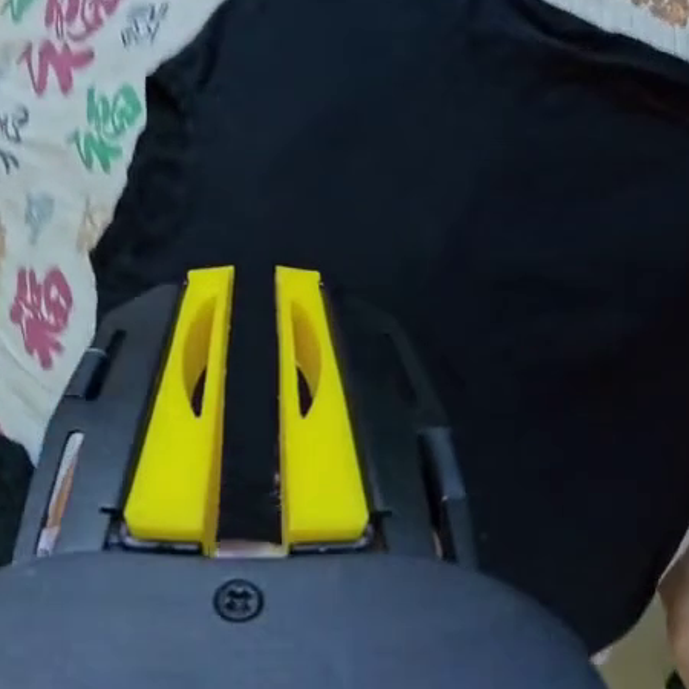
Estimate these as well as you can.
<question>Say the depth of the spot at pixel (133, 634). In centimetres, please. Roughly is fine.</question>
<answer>The z-distance from the camera to the spot at pixel (133, 634) is 5 cm.</answer>
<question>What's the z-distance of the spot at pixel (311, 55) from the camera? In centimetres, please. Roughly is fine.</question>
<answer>Looking through the camera, the spot at pixel (311, 55) is about 31 cm away.</answer>
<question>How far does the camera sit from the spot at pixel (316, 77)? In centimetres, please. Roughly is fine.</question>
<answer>The range from the camera to the spot at pixel (316, 77) is 32 cm.</answer>
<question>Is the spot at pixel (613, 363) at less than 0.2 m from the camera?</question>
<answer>no</answer>
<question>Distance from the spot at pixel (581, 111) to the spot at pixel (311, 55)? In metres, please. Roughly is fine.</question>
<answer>The 3D distance between the spot at pixel (311, 55) and the spot at pixel (581, 111) comes to 0.23 m.</answer>
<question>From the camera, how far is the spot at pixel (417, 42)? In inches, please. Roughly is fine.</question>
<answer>From where the picture was taken, the spot at pixel (417, 42) is about 11 in away.</answer>
